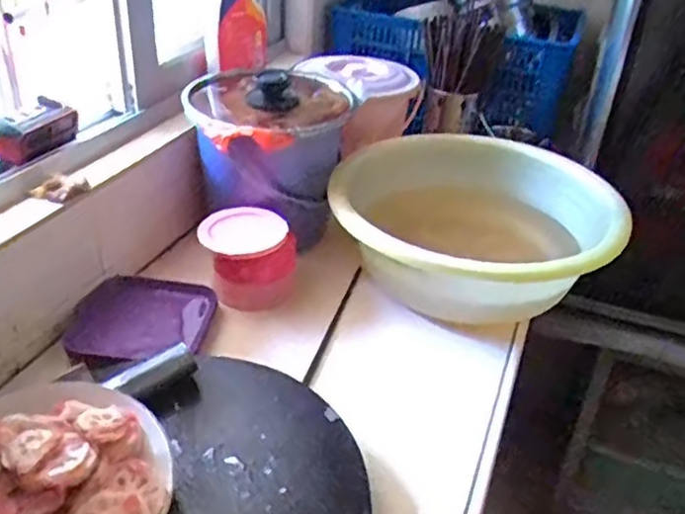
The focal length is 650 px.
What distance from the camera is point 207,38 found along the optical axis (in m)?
0.953

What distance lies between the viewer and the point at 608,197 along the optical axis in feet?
2.751

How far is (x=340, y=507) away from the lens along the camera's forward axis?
0.534 m

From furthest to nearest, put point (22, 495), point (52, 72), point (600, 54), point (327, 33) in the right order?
point (327, 33), point (600, 54), point (52, 72), point (22, 495)

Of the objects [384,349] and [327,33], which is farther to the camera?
[327,33]

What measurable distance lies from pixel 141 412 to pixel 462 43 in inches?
29.97

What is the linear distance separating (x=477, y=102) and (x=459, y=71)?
72mm

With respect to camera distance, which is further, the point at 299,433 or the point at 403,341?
the point at 403,341

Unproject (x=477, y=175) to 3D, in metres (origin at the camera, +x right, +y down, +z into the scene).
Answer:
(0.204, -0.123, 0.980)

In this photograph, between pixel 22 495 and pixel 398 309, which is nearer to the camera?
pixel 22 495

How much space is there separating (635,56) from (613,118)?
0.152 meters

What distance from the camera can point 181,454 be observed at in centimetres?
56.3

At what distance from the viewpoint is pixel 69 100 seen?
2.730 feet

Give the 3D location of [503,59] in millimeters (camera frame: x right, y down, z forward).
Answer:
(281, -344, 1135)

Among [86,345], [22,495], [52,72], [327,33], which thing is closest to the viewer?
[22,495]

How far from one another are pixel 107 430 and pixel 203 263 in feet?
1.285

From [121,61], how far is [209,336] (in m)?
0.367

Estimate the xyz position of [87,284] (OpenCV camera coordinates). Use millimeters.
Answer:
(-298, 32, 761)

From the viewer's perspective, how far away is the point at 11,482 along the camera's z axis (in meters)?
0.447

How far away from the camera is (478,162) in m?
0.964

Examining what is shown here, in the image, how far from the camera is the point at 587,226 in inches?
34.26

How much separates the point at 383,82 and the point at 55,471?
77.3 centimetres

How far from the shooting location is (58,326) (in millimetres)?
731
